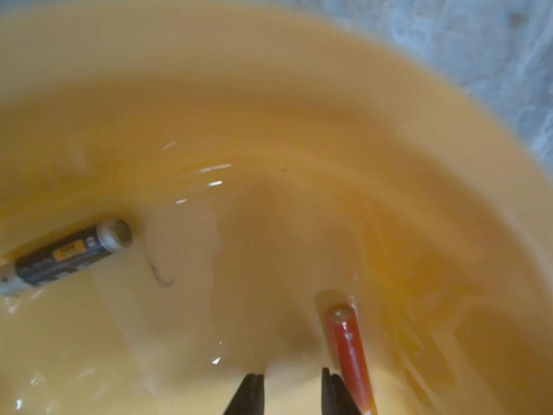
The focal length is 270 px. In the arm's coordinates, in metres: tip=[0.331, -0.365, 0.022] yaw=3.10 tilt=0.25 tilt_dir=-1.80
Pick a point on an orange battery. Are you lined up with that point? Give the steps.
Orange battery: pixel (341, 314)
Spot straight below the gripper: (296, 380)
Offset right in the picture ≈ 0.014 m
Offset up in the picture ≈ 0.026 m
Picture right, in the arm's axes = (cos(yaw), sin(yaw)) = (cos(3.10), sin(3.10)) = (-0.999, 0.042)
Picture up, in the arm's axes = (-sin(yaw), cos(yaw)) = (-0.042, -0.999)
Move = offset right * picture right + offset up * picture up = 0.014 * (-0.999, 0.042) + 0.026 * (-0.042, -0.999) = (-0.015, -0.025) m
Target = tip + move = (0.331, -0.365) + (-0.015, -0.025) = (0.316, -0.390) m
Distance to move = sqrt((-0.015)^2 + (-0.025)^2) = 0.029 m
Lined up (within 0.02 m)? 0.029 >= 0.02, so no
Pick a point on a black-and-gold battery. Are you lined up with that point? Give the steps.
Black-and-gold battery: pixel (94, 242)
Spot straight below the gripper: (296, 380)
Offset right in the picture ≈ -0.055 m
Offset up in the picture ≈ 0.051 m
Picture right, in the arm's axes = (cos(yaw), sin(yaw)) = (cos(3.10), sin(3.10)) = (-0.999, 0.042)
Picture up, in the arm's axes = (-sin(yaw), cos(yaw)) = (-0.042, -0.999)
Move = offset right * picture right + offset up * picture up = -0.055 * (-0.999, 0.042) + 0.051 * (-0.042, -0.999) = (0.053, -0.053) m
Target = tip + move = (0.331, -0.365) + (0.053, -0.053) = (0.384, -0.418) m
Distance to move = sqrt(0.053^2 + (-0.053)^2) = 0.075 m
Lined up (within 0.02 m)? 0.075 >= 0.02, so no
